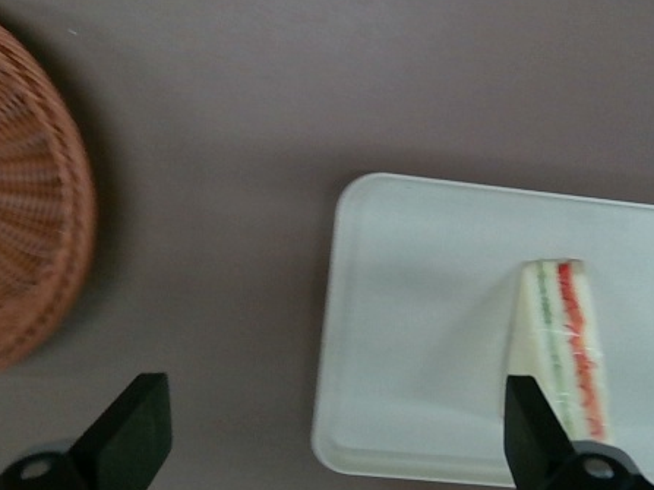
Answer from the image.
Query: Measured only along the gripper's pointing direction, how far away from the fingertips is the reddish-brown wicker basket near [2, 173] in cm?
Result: That'd be 26.3 centimeters.
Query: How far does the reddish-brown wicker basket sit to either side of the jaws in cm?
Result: I'd say 26.9 centimeters left.
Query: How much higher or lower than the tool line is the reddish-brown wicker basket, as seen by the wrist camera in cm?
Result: You need 2.9 centimeters up.
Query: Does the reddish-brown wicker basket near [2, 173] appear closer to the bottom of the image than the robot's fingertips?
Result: No.
